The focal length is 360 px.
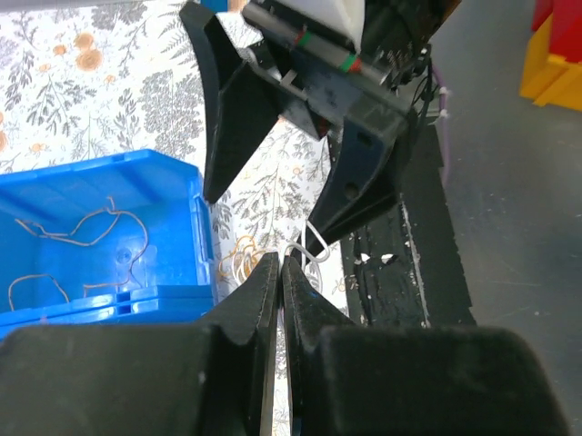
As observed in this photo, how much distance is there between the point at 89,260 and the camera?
43.5 cm

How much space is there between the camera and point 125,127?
0.497 m

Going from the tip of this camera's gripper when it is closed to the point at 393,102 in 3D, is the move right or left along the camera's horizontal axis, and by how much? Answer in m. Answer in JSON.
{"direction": "right", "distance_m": 0.041}

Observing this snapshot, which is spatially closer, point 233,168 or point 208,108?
point 208,108

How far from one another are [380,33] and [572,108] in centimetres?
47.5

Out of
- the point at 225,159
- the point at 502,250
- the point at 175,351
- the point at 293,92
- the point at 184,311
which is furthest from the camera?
the point at 502,250

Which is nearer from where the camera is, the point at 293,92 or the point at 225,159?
the point at 293,92

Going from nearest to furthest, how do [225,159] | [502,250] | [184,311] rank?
1. [225,159]
2. [184,311]
3. [502,250]

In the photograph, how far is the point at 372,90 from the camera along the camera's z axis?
0.436 ft

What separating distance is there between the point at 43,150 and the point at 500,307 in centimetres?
62.3

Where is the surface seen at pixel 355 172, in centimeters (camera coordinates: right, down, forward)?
(3.1, -2.2, 15.7)

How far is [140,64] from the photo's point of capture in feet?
1.743

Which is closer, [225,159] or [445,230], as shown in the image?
[225,159]

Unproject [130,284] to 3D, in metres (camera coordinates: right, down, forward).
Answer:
(-0.183, 0.076, 0.425)

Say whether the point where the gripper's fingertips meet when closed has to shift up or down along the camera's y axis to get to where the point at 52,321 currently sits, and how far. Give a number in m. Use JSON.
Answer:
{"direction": "down", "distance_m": 0.069}

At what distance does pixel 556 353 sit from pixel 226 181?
41.0 cm

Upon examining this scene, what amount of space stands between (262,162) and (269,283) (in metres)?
0.379

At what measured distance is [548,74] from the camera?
442 millimetres

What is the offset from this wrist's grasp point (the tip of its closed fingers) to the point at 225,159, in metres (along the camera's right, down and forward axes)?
(-0.036, -0.058, 0.082)

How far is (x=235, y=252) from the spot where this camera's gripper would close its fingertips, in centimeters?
29.4

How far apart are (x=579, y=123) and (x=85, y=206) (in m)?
0.652

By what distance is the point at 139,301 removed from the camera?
0.311 metres

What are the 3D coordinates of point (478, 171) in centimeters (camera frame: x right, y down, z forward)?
(25.4, -6.5, 46.1)

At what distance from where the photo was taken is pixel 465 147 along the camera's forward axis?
0.472m

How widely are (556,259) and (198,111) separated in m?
0.496

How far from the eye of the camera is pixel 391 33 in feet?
0.553

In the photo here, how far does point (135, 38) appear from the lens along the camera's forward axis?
547mm
